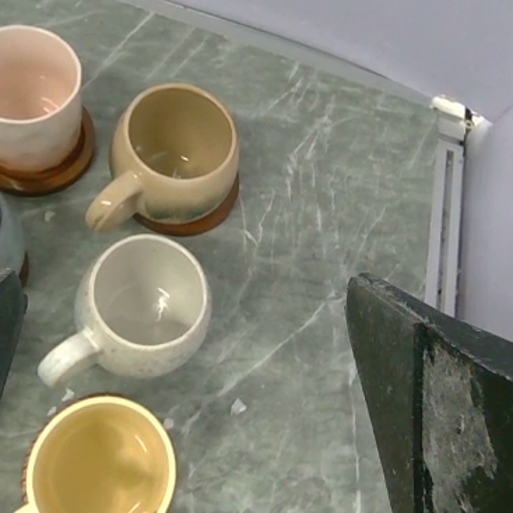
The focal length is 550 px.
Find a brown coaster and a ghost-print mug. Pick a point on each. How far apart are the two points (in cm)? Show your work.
Brown coaster: pixel (41, 183), depth: about 46.1 cm
Ghost-print mug: pixel (143, 306), depth: about 43.4 cm
Offset in the image plane: about 13.3 cm
Depth offset = 46.1 - 43.4 = 2.7 cm
Total distance = sqrt(offset in the image plane^2 + depth offset^2) = sqrt(13.3^2 + 2.7^2) = 13.6 cm
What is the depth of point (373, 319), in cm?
12.6
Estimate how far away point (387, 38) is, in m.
0.568
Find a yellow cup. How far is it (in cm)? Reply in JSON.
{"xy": [99, 474], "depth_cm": 37.8}
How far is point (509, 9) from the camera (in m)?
0.501
